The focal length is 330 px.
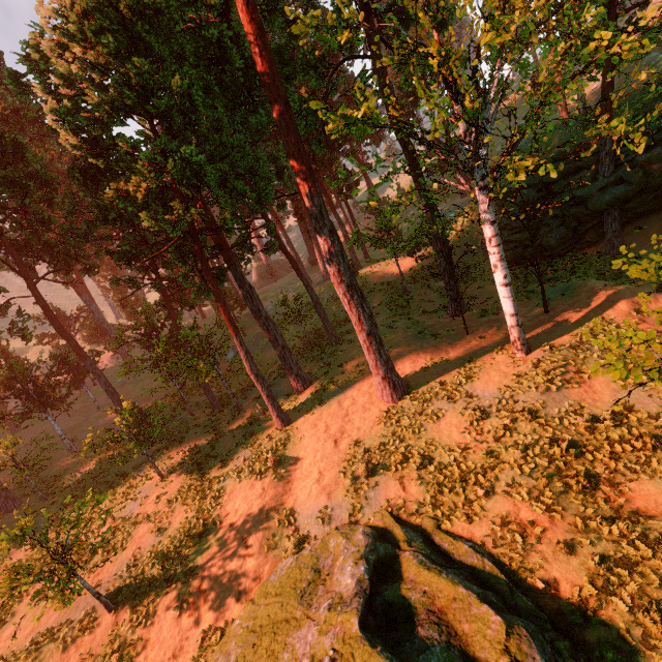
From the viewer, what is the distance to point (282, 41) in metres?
16.5

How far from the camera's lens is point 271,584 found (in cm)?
1046

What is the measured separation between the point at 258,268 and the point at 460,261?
39.9m

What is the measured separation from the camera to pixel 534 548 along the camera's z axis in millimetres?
8820

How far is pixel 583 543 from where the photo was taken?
8.45 m

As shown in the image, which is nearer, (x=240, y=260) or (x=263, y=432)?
(x=263, y=432)

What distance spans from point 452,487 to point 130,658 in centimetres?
1280

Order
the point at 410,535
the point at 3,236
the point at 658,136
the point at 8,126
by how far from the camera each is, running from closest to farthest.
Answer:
the point at 410,535, the point at 658,136, the point at 3,236, the point at 8,126

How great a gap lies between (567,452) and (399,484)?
228 inches

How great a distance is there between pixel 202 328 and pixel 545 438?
1898 inches

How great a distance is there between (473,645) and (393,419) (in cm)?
969

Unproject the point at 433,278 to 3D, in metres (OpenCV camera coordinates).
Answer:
(9.61, -4.88, 30.91)

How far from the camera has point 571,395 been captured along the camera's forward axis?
12.8 meters

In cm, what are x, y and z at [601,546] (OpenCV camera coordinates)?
(677, 540, 829)

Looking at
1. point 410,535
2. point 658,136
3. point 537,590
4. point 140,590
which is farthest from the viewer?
point 658,136

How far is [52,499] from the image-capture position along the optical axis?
23.1 meters

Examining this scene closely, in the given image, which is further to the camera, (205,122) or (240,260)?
(240,260)

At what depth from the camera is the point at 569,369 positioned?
1372 cm

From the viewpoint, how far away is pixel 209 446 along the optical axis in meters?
21.8

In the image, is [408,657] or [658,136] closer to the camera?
[408,657]

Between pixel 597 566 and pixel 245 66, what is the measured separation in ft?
74.3

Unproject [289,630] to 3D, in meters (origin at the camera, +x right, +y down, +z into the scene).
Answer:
(-1.02, 7.28, 8.05)

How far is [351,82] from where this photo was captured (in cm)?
4703
